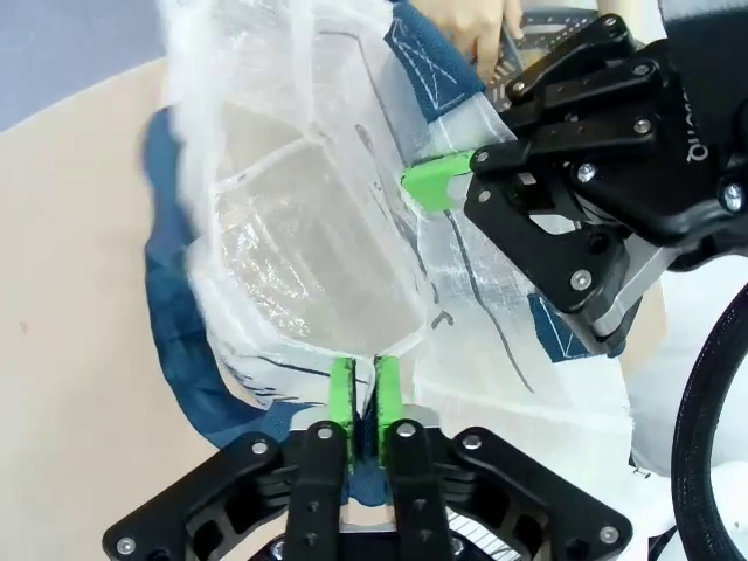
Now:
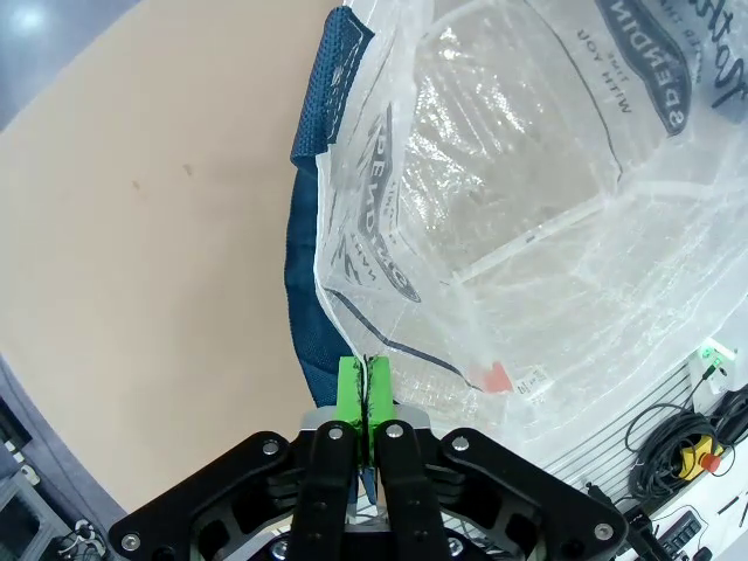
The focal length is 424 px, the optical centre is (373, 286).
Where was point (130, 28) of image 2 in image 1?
out of view
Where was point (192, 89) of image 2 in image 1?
[31, 244]
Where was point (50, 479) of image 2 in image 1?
out of view
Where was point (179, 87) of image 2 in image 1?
[20, 239]
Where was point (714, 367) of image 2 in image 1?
hidden
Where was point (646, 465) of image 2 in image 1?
out of view
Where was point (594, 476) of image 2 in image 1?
out of view
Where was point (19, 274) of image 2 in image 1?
out of view
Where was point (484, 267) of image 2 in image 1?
hidden
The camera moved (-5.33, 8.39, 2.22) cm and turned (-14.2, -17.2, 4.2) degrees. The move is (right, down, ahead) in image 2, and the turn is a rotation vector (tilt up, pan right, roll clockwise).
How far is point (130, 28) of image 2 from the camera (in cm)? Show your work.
Match in image 1: out of view, so can't triangulate
Depth ≈ 32.2 cm
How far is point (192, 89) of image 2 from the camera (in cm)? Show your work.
Match in image 1: (31, 244)
Lens distortion: too large to triangulate
Depth ≈ 34.8 cm
